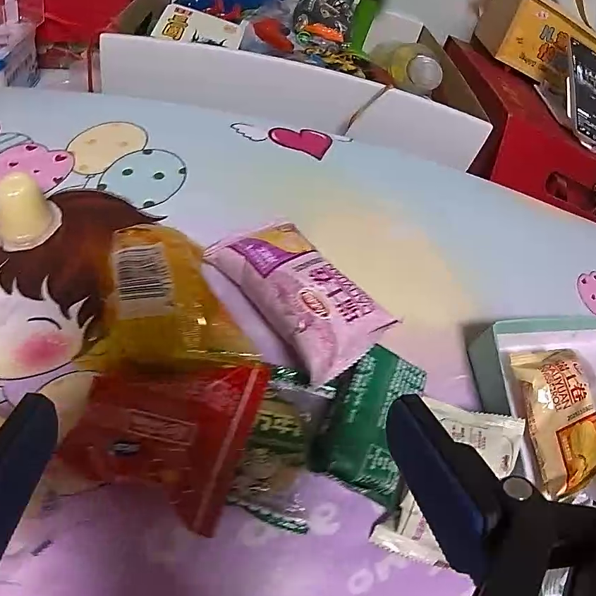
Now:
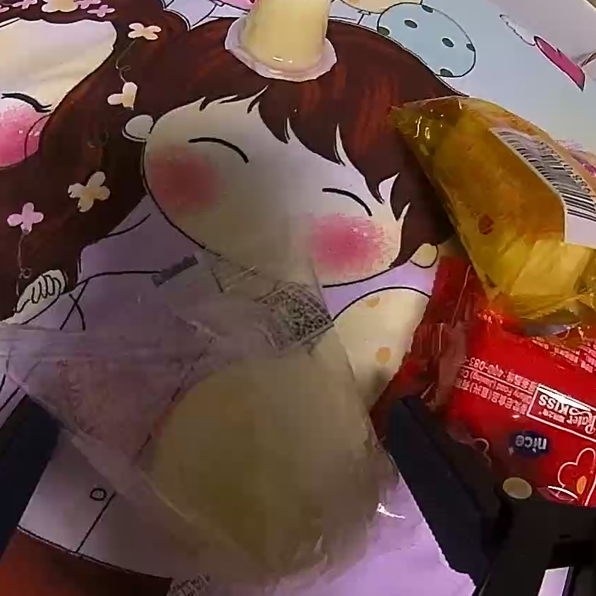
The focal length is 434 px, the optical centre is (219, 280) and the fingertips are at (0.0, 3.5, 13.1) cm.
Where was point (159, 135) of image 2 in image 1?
out of view
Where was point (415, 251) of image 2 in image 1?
[93, 345]
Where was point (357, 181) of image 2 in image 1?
[53, 309]
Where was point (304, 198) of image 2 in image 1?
[16, 328]
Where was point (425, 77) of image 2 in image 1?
[127, 215]
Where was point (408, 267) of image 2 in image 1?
[87, 357]
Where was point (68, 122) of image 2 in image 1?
out of view
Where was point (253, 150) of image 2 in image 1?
out of view
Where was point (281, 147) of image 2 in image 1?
[8, 298]
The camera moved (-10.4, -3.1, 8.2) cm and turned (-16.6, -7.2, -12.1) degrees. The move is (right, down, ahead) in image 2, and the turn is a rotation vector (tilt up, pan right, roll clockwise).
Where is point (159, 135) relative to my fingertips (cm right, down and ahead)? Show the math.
Match in image 1: out of view, so can't triangulate
Depth by eye ≈ 13.9 cm
Right of the camera ≈ -2.0 cm
Down from the camera ≈ -4.8 cm
From the fingertips = (right, down, depth) − fingertips = (-2.0, -4.8, 13.9) − (0.0, 3.5, 13.1) = (-2.0, -8.3, 0.8) cm
Between the fingers? no
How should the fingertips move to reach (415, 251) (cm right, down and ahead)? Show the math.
Match in image 1: (93, 345)
Lens distortion: too large to triangulate
Depth by eye ≈ 13.9 cm
Right of the camera ≈ 6.8 cm
Down from the camera ≈ -1.0 cm
From the fingertips = (right, down, depth) − fingertips = (6.8, -1.0, 13.9) − (0.0, 3.5, 13.1) = (6.8, -4.5, 0.8) cm
Between the fingers? no
